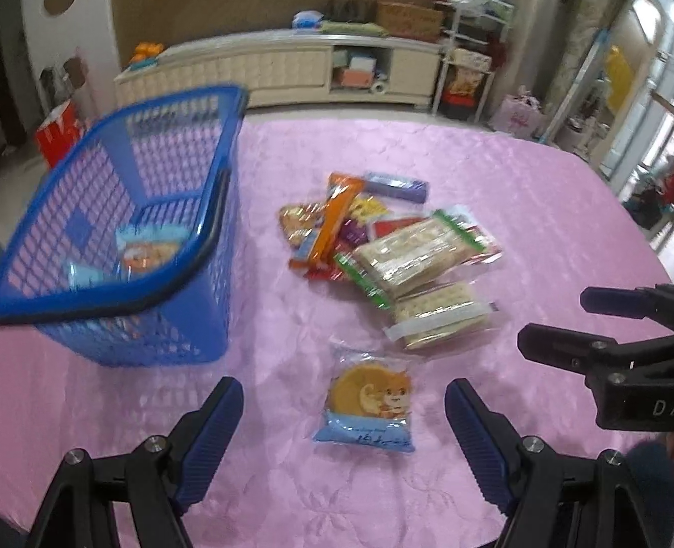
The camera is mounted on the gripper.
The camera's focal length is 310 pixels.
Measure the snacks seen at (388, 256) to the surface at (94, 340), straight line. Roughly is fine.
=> About 9 in apart.
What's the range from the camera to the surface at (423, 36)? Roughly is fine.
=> That's 49 in.
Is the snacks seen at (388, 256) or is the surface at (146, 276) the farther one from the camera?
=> The snacks seen at (388, 256) is the farther one.
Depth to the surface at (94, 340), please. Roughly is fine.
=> 6 in from the camera.
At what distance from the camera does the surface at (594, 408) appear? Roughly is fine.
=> Roughly 8 in.
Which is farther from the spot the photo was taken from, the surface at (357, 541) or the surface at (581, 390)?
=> The surface at (581, 390) is the farther one.
